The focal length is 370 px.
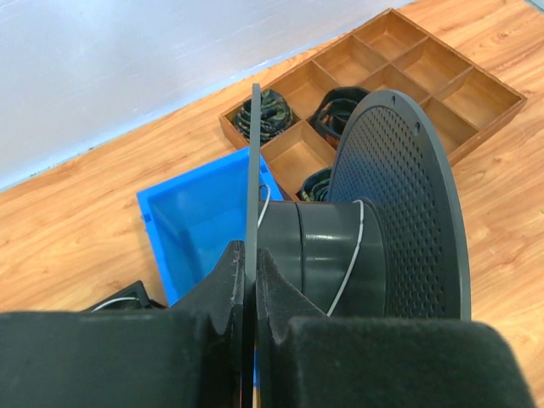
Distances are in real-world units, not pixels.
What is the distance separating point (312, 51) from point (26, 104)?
46.3 cm

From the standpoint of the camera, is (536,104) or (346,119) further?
(536,104)

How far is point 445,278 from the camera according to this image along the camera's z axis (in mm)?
120

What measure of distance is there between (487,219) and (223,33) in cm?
45.8

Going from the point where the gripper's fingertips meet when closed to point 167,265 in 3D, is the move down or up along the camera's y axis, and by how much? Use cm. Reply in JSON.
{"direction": "down", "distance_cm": 4.5}

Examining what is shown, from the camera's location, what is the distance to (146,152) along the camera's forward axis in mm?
581

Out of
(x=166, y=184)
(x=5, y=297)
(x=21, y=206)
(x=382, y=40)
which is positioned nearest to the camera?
(x=166, y=184)

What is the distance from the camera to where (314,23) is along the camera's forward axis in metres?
0.625

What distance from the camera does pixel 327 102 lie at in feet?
1.691

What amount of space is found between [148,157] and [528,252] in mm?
546

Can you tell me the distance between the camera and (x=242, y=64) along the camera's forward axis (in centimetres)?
62.3

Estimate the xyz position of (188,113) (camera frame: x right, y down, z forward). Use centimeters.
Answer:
(-14.2, -15.2, 61.1)

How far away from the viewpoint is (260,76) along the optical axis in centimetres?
63.6

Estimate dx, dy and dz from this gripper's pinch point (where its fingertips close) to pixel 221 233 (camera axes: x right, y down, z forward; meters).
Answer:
(-0.062, 0.021, 0.359)

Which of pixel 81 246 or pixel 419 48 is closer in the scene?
pixel 81 246

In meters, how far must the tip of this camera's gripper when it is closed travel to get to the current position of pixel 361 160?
0.086

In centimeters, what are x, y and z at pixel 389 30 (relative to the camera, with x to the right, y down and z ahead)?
(19.9, -29.6, 63.4)

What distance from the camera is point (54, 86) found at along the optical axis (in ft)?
1.618

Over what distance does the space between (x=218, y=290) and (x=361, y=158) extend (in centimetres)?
13.0

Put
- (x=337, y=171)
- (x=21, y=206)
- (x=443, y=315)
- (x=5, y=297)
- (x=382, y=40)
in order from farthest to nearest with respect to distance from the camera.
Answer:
(x=382, y=40)
(x=21, y=206)
(x=5, y=297)
(x=337, y=171)
(x=443, y=315)

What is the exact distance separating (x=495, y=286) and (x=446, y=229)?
410mm

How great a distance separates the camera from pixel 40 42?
1.444ft

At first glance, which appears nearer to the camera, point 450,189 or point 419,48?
point 450,189

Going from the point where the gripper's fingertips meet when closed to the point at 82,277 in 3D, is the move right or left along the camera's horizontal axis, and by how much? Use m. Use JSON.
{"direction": "left", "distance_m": 0.256}

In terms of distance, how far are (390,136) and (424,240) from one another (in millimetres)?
55

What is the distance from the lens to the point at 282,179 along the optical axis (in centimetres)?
53.8

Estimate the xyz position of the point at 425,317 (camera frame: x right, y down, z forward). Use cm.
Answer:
(5.3, 4.0, 13.0)
